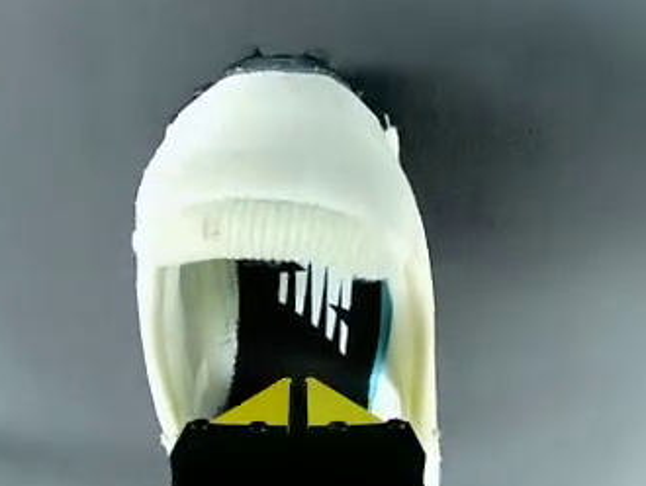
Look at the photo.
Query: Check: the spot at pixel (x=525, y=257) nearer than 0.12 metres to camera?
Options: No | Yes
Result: No
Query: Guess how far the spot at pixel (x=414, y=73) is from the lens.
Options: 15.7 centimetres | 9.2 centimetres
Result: 15.7 centimetres
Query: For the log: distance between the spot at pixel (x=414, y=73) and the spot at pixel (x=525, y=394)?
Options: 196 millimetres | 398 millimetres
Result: 196 millimetres
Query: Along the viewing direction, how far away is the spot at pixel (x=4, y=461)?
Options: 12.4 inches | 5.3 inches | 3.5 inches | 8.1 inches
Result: 8.1 inches
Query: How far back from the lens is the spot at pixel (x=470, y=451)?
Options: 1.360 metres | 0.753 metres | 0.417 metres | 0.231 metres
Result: 0.231 metres
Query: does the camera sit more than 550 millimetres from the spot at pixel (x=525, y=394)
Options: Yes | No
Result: No
